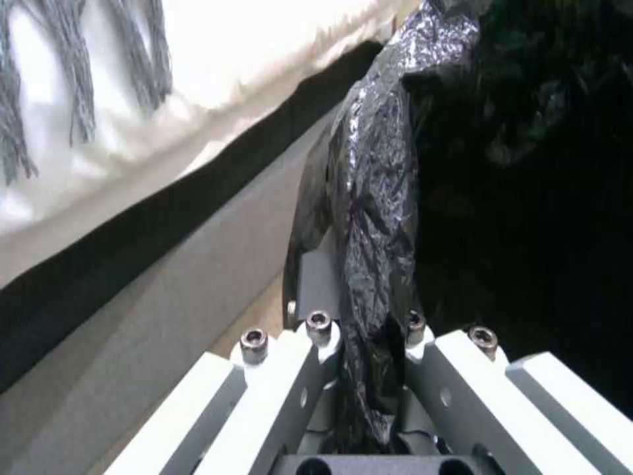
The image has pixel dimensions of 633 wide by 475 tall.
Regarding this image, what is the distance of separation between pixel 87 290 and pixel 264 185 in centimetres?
33.6

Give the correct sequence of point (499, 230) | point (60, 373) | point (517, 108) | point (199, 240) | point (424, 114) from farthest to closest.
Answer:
1. point (199, 240)
2. point (60, 373)
3. point (499, 230)
4. point (517, 108)
5. point (424, 114)

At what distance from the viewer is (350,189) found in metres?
0.10

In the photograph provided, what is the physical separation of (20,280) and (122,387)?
204 millimetres

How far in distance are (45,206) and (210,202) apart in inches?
10.31

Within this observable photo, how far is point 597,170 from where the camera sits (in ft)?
0.58

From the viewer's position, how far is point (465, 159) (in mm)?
183

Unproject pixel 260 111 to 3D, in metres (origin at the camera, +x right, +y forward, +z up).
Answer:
(-0.096, 0.544, 0.162)

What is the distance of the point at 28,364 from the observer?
0.32 meters

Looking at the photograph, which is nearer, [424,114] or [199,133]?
[424,114]

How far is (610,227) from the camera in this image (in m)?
0.18

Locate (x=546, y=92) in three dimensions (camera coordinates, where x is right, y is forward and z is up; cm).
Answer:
(11.8, 16.6, 5.7)

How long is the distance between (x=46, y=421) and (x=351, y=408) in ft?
1.45

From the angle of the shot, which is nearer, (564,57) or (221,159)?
(564,57)

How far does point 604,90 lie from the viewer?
0.16 m

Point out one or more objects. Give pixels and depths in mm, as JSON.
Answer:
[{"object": "liner", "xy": [376, 218], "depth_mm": 101}]

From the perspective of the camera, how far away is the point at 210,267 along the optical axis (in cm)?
53.8

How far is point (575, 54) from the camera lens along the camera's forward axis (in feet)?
0.50
